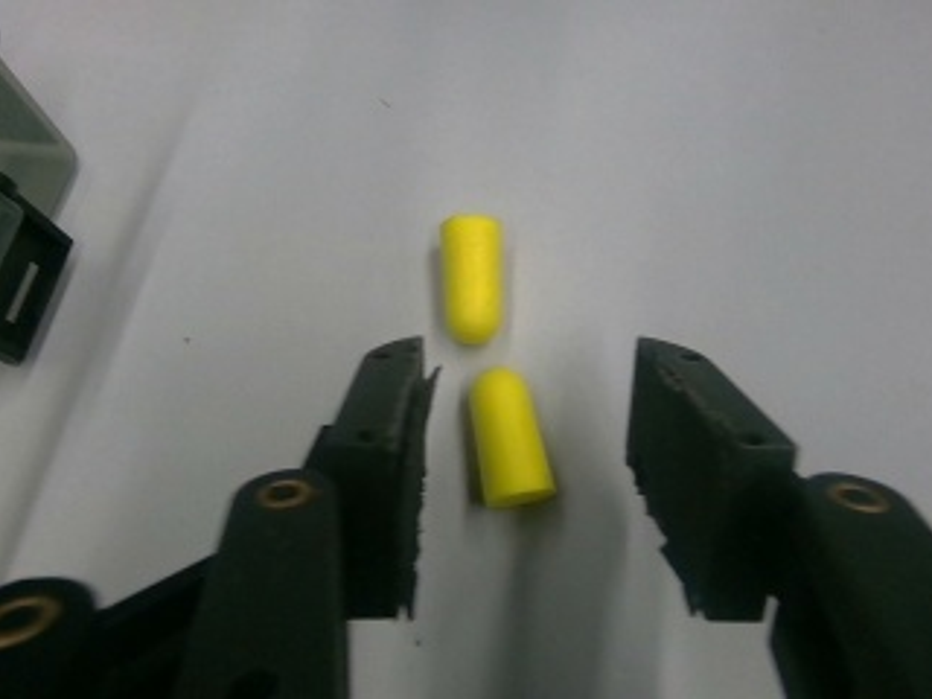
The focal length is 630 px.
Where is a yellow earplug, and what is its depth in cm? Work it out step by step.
Location: (514, 473)
Edges: (494, 368), (521, 502)
Span in the image = √((521 - 494)² + (502 - 368)²) = 137 px
Actual span ≈ 2.5 cm
Distance = focal length × actual span / span in the image = 630 × 2.5 / 137 = 11.5 cm
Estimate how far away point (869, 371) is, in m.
0.128
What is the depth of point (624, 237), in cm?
13.8
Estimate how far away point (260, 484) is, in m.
0.067
